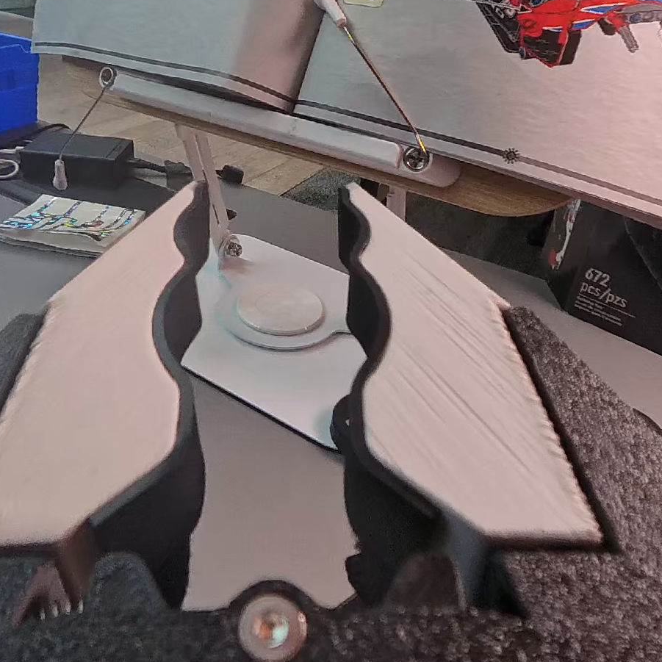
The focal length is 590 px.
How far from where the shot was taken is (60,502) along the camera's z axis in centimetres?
6.7

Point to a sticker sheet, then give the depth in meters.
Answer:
(68, 222), 0.488 meters

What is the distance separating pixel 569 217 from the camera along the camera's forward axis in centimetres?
48.1

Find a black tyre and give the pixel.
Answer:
[338,420]

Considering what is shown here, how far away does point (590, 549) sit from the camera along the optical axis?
6.9cm

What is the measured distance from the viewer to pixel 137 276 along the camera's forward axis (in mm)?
98

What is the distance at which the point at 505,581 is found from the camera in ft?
0.219

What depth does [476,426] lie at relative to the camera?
0.080 metres
